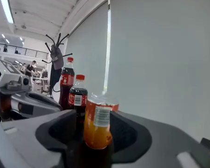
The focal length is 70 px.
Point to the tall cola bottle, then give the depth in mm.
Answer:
(65, 79), 262 mm

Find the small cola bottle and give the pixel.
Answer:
(78, 97)

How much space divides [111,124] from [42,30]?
3.48 meters

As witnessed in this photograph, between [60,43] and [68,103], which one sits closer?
[68,103]

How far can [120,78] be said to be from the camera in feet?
2.09

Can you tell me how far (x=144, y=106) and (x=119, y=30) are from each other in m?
0.75

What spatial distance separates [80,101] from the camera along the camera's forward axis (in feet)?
0.65

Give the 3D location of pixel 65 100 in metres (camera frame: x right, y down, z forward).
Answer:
(-0.167, 0.076, 0.274)

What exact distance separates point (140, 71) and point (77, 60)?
1.09m

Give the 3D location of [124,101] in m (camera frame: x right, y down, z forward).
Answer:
(0.170, 0.153, 0.603)

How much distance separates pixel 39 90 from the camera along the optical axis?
2.44 m

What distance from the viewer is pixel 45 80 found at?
2.68 metres

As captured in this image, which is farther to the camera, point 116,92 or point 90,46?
point 90,46

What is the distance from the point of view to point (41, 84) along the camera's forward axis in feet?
8.23

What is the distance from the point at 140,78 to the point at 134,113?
28.1 centimetres

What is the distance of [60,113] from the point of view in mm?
74

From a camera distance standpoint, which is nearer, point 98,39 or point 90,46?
point 98,39

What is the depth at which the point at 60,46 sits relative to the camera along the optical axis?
1.79 metres

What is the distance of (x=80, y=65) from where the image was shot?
3.705 ft
